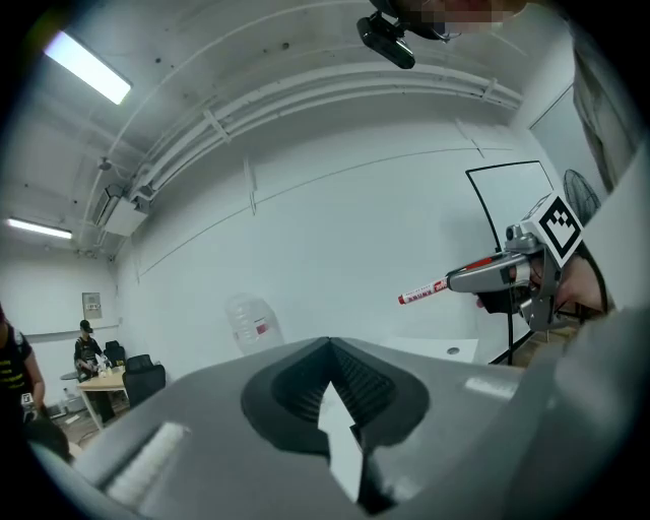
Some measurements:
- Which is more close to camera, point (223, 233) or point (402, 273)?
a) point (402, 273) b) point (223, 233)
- a
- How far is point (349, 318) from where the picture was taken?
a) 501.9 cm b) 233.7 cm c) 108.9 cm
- c
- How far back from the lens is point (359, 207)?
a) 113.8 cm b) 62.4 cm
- a
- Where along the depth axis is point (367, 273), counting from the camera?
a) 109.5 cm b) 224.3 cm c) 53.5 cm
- a
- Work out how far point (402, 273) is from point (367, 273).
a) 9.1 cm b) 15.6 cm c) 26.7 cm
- c
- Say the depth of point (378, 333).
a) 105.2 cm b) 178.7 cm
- a
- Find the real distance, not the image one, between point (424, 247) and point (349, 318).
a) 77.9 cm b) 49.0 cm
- a
